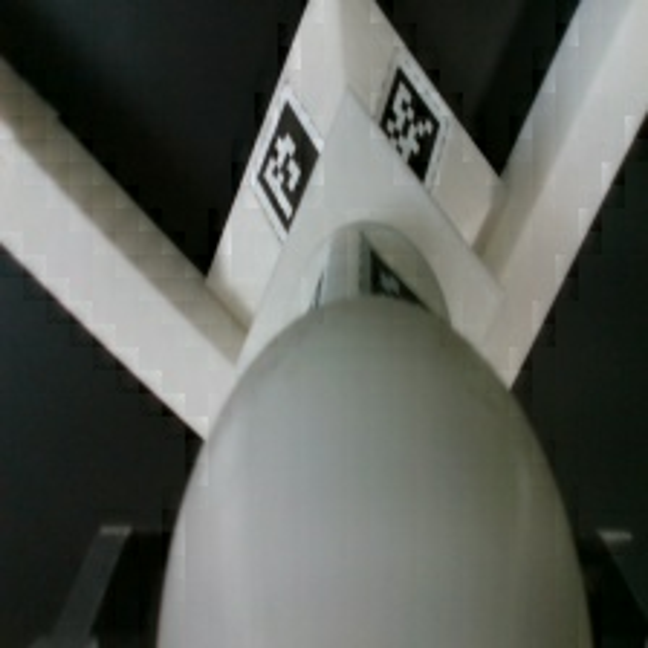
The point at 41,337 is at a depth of 19 centimeters.
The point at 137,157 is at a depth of 18 centimeters.
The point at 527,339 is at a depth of 17 centimeters.
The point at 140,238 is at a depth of 17 centimeters.
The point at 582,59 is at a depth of 16 centimeters.
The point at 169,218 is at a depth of 18 centimeters.
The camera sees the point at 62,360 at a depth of 19 centimeters.
